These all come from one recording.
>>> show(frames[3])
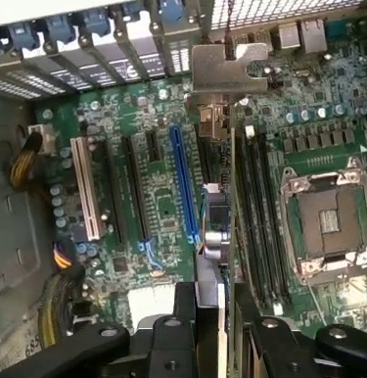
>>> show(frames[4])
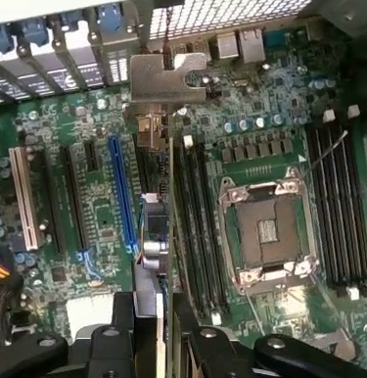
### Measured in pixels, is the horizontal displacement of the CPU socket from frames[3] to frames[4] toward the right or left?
Left.

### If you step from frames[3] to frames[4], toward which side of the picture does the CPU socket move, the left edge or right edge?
Left edge.

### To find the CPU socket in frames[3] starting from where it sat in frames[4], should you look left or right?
Right.

